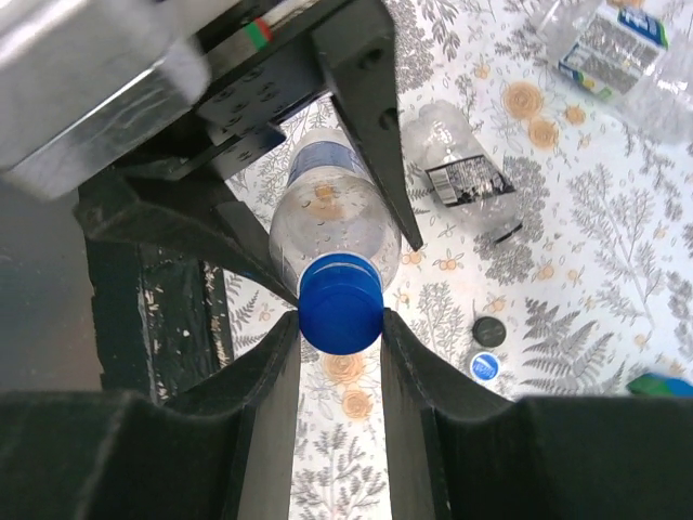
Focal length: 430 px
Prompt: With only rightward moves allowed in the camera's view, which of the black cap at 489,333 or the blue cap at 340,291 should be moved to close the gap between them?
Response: the blue cap

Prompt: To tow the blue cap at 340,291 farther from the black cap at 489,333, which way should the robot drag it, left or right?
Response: left

